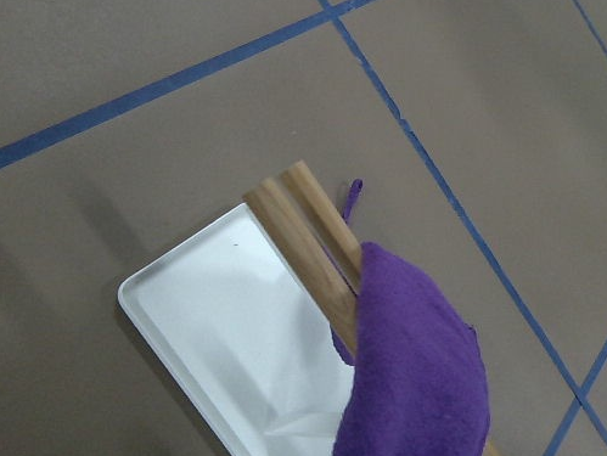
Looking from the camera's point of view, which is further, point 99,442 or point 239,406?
point 239,406

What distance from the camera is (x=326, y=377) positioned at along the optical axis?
0.369 metres

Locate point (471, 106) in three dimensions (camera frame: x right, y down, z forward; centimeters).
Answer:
(15.8, -11.5, 52.8)

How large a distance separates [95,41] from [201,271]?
156 millimetres

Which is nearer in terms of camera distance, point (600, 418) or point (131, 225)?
point (131, 225)

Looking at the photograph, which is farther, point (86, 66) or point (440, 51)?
point (440, 51)

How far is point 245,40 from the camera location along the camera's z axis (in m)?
0.412

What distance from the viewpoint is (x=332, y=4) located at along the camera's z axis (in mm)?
470

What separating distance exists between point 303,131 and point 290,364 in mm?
168

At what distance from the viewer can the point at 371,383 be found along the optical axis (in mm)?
188

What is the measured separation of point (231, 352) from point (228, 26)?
229 mm

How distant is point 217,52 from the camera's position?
0.397 meters

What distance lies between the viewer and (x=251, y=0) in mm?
426

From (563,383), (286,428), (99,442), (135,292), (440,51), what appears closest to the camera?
(99,442)

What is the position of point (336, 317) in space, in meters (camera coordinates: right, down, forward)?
(0.014, 0.037, 0.233)

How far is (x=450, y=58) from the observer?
53.1 centimetres

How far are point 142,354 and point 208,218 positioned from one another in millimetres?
92

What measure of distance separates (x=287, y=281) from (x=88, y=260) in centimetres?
12.3

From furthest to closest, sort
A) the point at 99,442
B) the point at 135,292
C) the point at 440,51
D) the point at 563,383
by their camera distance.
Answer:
the point at 440,51, the point at 563,383, the point at 135,292, the point at 99,442

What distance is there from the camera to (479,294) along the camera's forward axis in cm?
46.5

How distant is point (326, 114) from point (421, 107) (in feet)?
0.346

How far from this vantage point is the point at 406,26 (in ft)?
1.677

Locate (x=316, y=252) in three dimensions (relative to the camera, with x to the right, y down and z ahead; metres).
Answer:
(0.006, 0.010, 0.233)
